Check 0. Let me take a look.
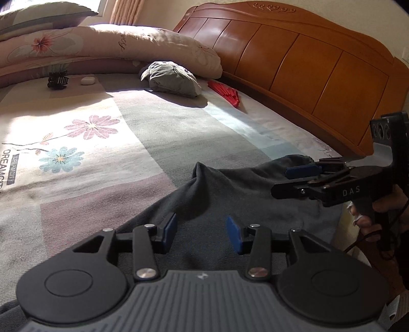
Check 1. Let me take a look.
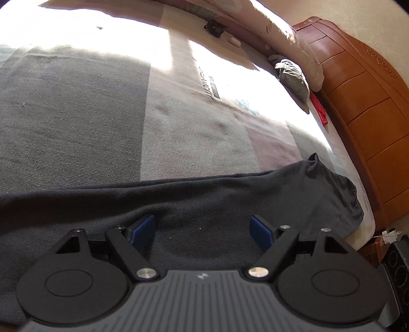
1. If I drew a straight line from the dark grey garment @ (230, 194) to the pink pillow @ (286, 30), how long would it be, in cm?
97.3 cm.
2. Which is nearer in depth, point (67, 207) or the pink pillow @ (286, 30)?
Point (67, 207).
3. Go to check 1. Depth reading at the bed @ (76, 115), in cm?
15.7 cm.
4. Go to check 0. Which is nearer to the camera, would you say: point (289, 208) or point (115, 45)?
Point (289, 208).
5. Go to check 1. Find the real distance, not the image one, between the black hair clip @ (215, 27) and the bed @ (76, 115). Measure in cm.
58.9 cm.
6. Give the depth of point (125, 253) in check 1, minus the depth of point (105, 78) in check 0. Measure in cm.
-48.9 cm.
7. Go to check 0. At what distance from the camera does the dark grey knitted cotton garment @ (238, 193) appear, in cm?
25.8 cm.
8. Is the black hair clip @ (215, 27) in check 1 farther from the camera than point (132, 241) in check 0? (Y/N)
Y.
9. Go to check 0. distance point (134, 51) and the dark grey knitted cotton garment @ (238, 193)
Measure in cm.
69.0 cm.
